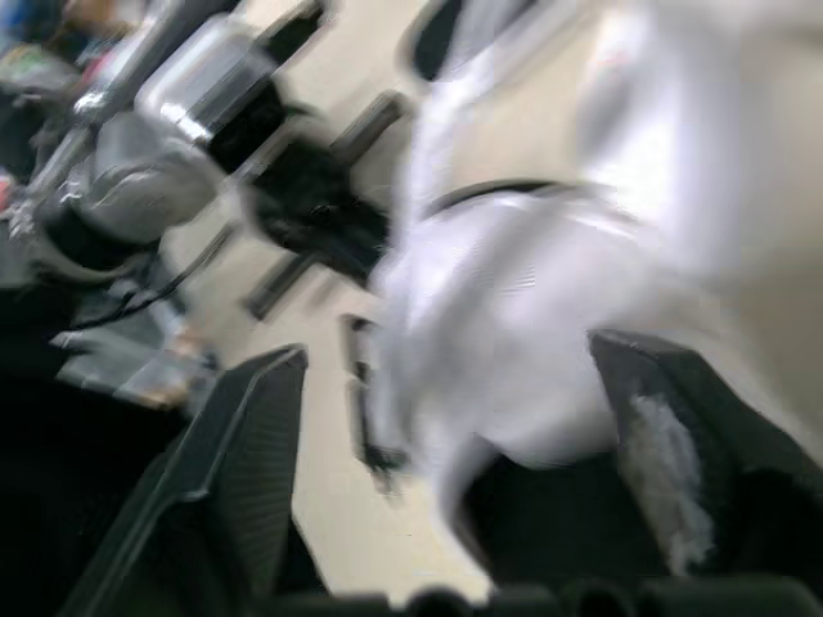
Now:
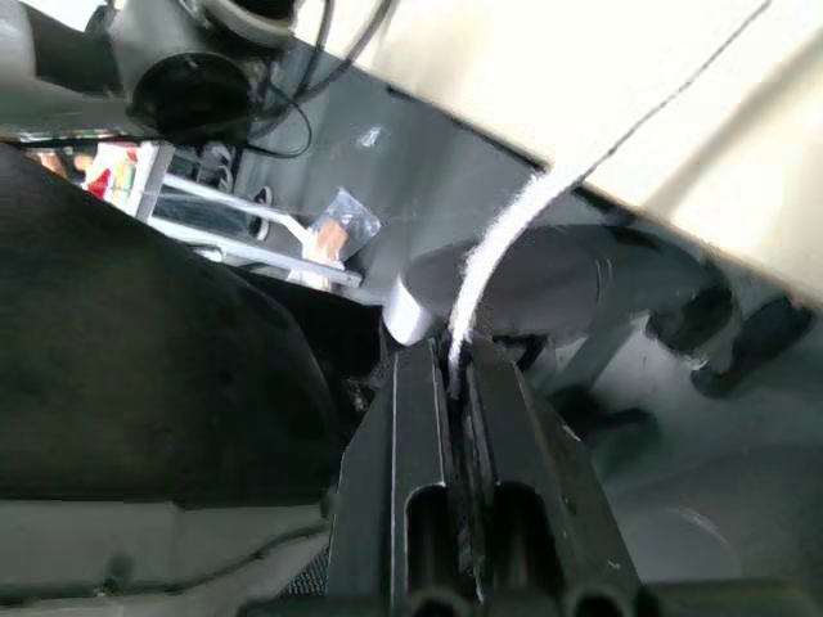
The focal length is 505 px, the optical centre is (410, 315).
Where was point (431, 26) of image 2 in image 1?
[230, 285]
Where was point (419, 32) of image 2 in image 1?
[222, 285]
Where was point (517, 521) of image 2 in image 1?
on the gripper
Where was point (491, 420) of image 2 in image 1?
on the gripper
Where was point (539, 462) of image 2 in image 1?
on the gripper
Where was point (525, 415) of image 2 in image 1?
on the gripper
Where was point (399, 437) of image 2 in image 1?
on the gripper
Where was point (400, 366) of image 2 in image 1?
on the gripper
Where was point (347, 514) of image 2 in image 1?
on the gripper
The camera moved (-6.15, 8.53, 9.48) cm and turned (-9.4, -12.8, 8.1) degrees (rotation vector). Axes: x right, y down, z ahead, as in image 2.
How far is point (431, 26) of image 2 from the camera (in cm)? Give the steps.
Same point in image 1: (230, 285)
Lens distortion: small
Without the rotation = (230, 285) rotated by (9.4, 12.8, -8.1) degrees = (339, 221)
Parallax in y = 221 − 26 = 195 px
Pixels from centre = 221 − 315 = -94 px
Depth = (focal length × move down − pixels from centre × move ahead) ÷ parallax = (505 × 8.53 − (-94) × 9.48) ÷ 195 = (4307.65 − (-891.12)) ÷ 195 = 5198.77 ÷ 195 = 26.7 cm
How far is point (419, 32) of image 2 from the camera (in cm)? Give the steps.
Same point in image 1: (222, 285)
Lens distortion: small
Without the rotation = (222, 285) rotated by (9.4, 12.8, -8.1) degrees = (332, 223)
Parallax in y = 223 − 32 = 191 px
Pixels from centre = 223 − 315 = -92 px
Depth = (focal length × move down − pixels from centre × move ahead) ÷ parallax = (505 × 8.53 − (-92) × 9.48) ÷ 191 = (4307.65 − (-872.16)) ÷ 191 = 5179.81 ÷ 191 = 27.1 cm
